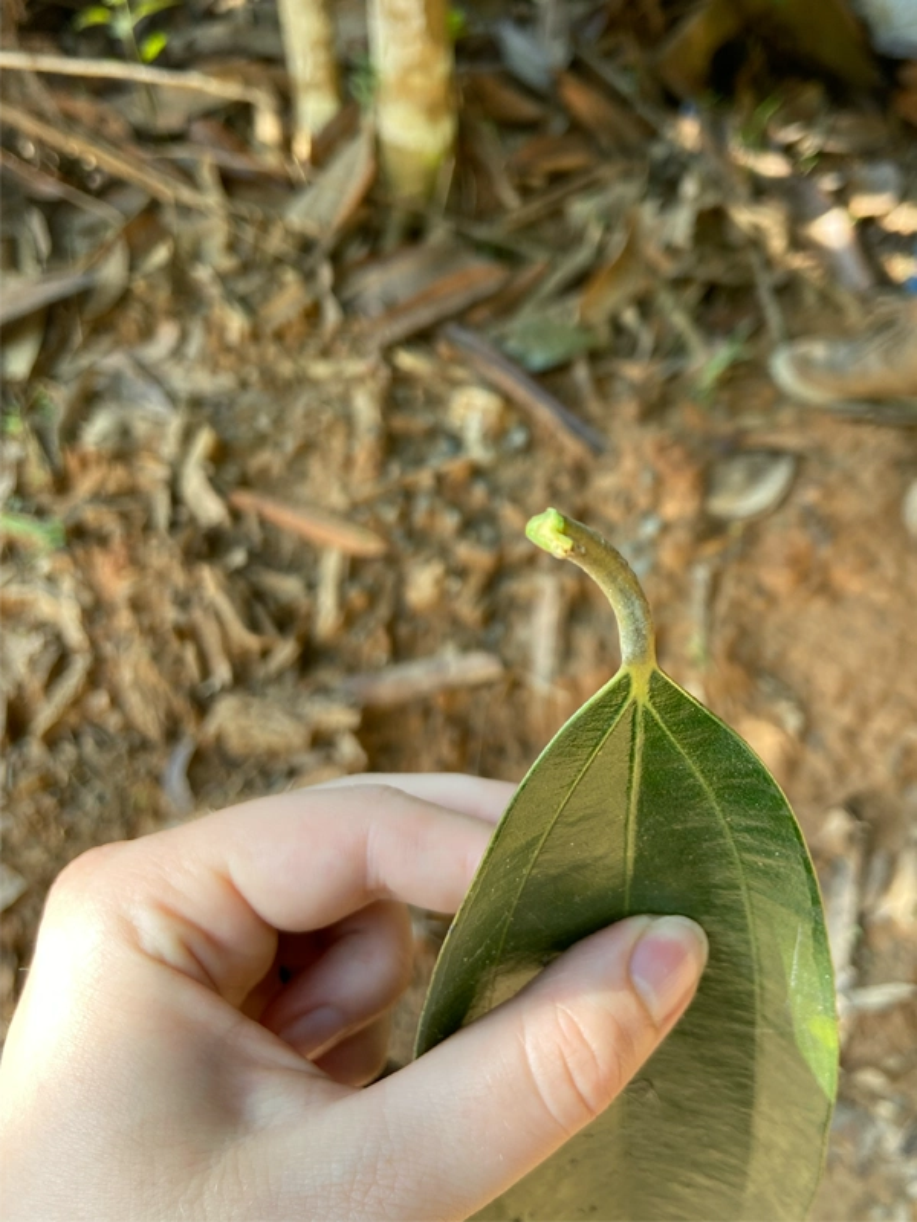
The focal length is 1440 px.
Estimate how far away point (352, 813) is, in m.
0.323
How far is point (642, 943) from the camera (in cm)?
26.0
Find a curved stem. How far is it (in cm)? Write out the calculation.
Position in the image: (604, 578)
Endpoints: (547, 509), (654, 665)
Size in the image = √((654 - 547)² + (665 - 509)²) = 189 px
True size ≈ 3.0 cm
Depth = focal length × true size / size in the image = 1440 × 3.0 / 189 = 22.9 cm
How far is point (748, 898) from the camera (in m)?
0.259
